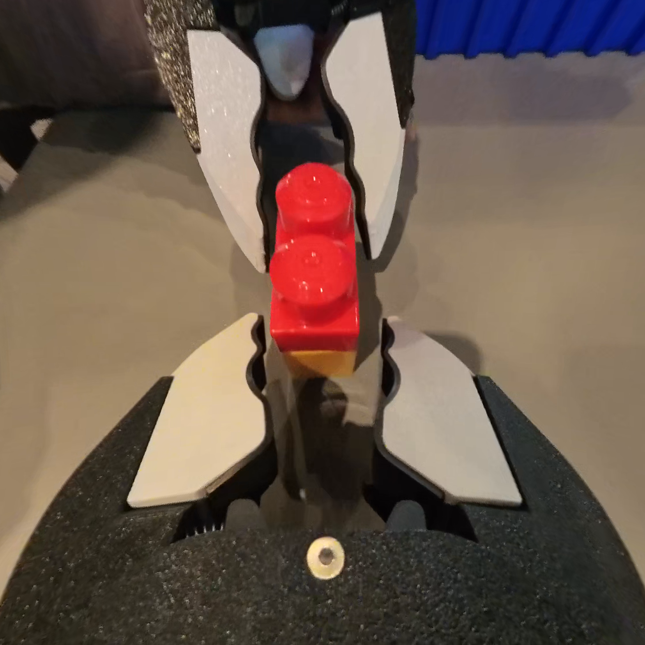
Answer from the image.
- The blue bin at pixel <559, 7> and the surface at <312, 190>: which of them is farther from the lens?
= blue bin at pixel <559, 7>
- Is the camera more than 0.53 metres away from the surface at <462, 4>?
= no
